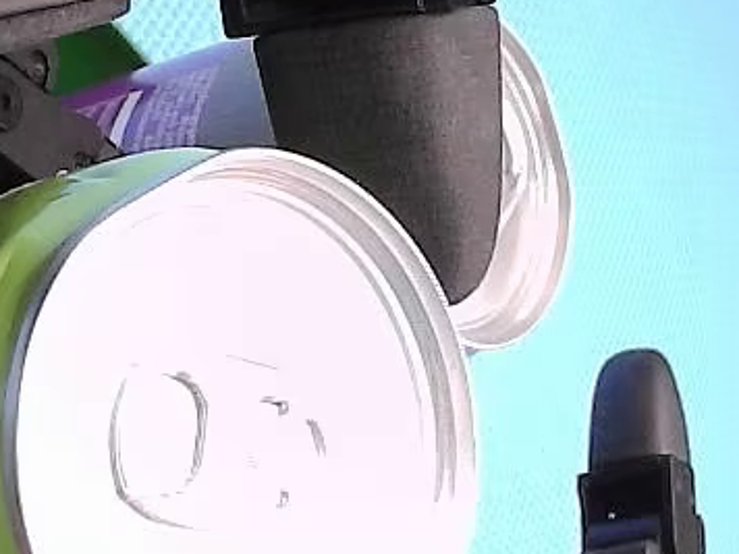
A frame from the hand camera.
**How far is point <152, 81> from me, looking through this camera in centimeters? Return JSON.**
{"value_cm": 22.8}

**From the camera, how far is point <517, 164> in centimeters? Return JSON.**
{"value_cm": 21.7}

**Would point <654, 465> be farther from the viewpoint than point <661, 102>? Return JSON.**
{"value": false}

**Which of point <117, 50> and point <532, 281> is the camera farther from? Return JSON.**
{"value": "point <117, 50>"}

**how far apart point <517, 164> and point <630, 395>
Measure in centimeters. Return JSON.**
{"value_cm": 6.4}

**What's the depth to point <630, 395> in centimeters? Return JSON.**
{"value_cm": 26.0}

